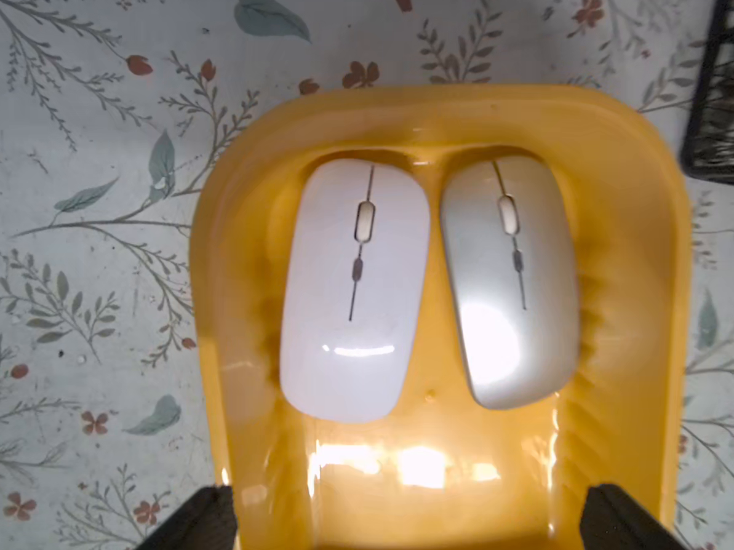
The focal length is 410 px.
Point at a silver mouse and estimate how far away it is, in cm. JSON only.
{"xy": [503, 217], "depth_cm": 16.0}
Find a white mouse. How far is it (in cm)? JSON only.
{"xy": [360, 237], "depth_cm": 14.9}
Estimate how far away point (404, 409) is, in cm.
19.9
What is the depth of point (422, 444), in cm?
20.3
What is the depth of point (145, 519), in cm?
20.8
